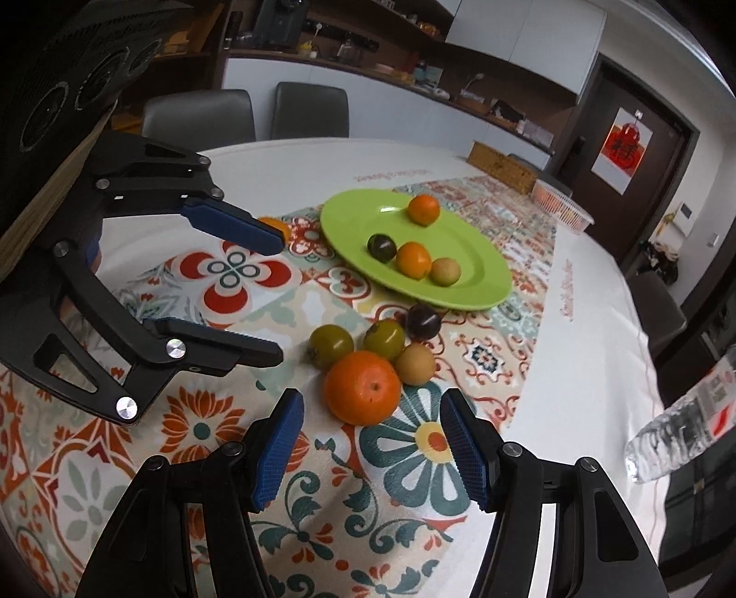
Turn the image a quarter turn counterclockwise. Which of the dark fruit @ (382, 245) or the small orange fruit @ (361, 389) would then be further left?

the dark fruit

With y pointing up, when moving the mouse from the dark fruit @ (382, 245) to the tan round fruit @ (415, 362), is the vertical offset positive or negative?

negative

